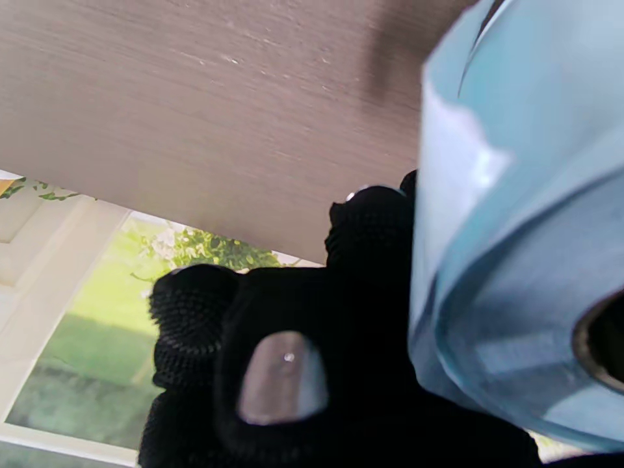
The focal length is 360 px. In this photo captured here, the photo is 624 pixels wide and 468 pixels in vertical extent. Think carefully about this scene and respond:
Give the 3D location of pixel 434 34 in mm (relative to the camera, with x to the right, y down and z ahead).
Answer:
(37, -61, 104)

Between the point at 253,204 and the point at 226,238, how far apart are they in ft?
0.401

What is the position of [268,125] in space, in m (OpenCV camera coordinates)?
(-0.020, -0.053, 0.175)

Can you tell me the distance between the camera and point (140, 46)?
151 millimetres

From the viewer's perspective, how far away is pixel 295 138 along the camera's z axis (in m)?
0.178

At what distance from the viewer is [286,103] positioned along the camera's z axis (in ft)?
0.510

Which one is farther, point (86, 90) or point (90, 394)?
point (90, 394)

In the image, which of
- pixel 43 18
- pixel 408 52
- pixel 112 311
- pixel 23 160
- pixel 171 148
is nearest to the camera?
pixel 408 52

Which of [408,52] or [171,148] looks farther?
[171,148]

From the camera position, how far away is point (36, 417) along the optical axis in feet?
1.172

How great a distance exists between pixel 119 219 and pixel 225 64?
36.1 cm

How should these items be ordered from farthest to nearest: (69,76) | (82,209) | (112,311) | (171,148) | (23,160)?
(82,209), (112,311), (23,160), (171,148), (69,76)

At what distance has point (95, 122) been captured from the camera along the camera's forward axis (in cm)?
22.6

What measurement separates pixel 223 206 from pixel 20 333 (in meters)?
0.272

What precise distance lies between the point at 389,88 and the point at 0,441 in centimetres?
44.9

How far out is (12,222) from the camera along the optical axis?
1.500 feet

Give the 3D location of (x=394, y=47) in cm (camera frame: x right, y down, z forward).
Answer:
(2.7, -6.1, 11.2)

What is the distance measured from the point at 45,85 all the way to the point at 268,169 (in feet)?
0.404

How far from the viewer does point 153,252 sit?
42.3 cm

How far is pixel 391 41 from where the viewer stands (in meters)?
0.111

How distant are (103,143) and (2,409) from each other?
0.289m

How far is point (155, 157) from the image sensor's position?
9.82 inches

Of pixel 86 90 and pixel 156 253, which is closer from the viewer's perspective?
pixel 86 90
